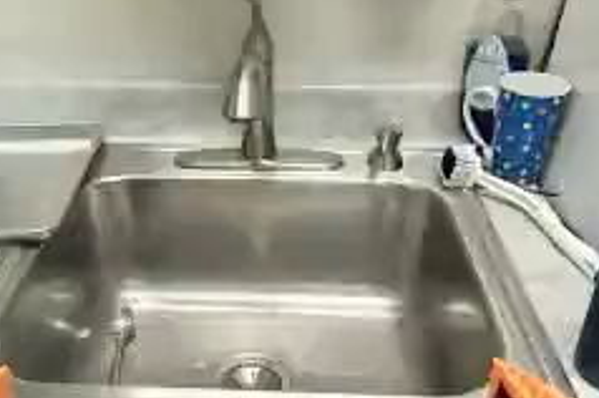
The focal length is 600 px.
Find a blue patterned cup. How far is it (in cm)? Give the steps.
Position in the image: (532, 102)
Edge pixels: (504, 180), (540, 75)
Apparent size = sqrt((540 - 504)**2 + (180 - 75)**2) = 111 px
Real size ~ 14.6 cm
Distance from the camera = focal length * real size / apparent size = 600 * 14.6 / 111 = 78.9 cm
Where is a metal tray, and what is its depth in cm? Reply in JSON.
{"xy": [1, 185], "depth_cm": 89.5}
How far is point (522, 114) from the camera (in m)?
0.798
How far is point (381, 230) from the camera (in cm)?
92.4
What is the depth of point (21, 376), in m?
0.648
